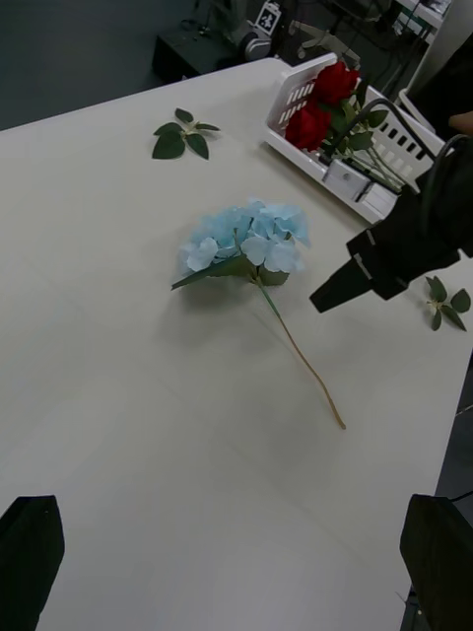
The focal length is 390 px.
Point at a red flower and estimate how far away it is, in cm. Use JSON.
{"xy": [303, 128], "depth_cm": 68.6}
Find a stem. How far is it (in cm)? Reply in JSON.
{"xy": [258, 281], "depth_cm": 53.4}
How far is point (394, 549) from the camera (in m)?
0.408
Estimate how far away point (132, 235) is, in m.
0.502
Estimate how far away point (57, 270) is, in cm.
43.6
